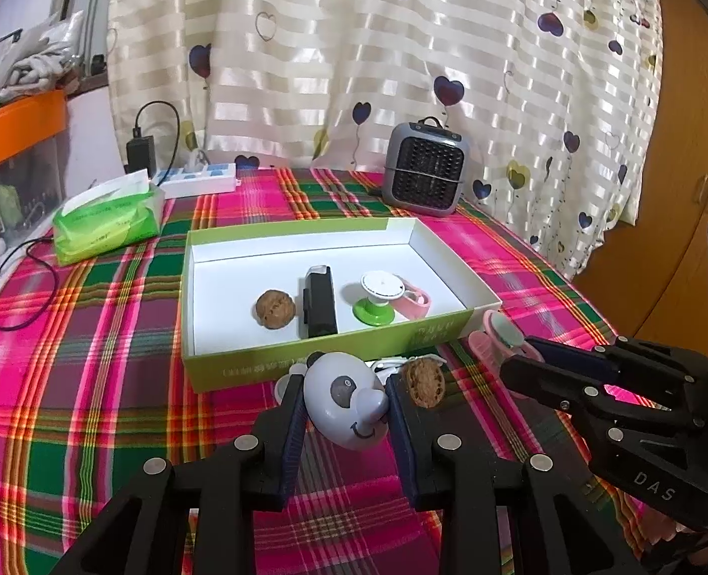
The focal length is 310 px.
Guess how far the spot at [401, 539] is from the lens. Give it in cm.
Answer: 11.8 cm
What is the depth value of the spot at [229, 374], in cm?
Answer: 16.4 cm
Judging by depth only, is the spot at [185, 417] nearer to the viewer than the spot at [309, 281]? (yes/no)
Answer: Yes
